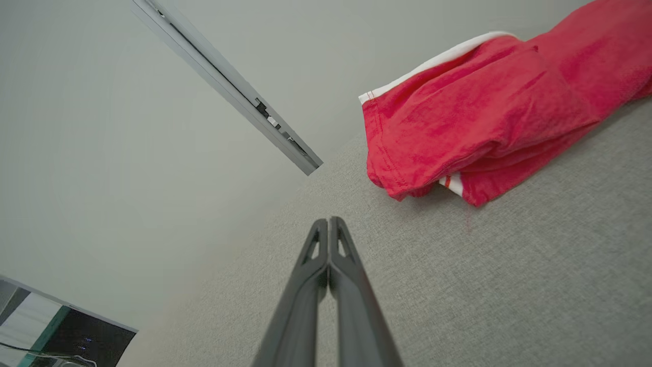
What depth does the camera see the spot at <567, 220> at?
14.0 cm.
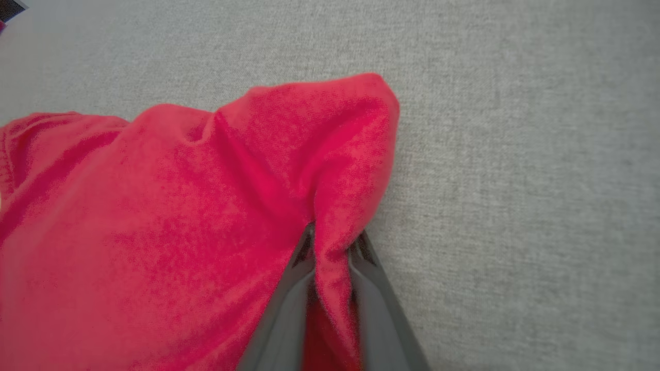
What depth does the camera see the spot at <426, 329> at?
8.0 cm.
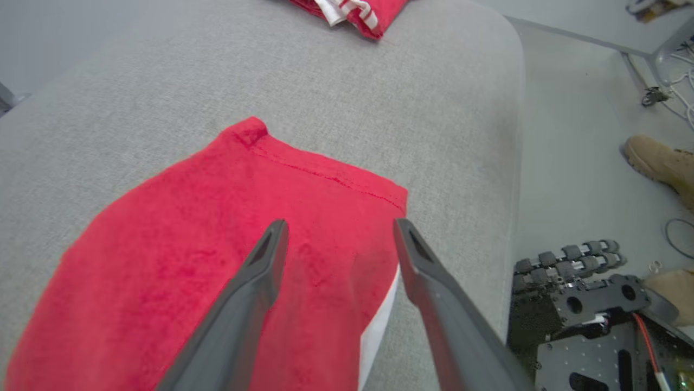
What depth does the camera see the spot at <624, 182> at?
65.4 cm.
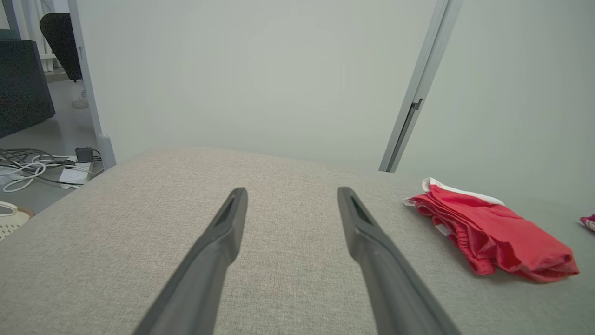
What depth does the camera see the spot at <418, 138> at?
75.7 cm.
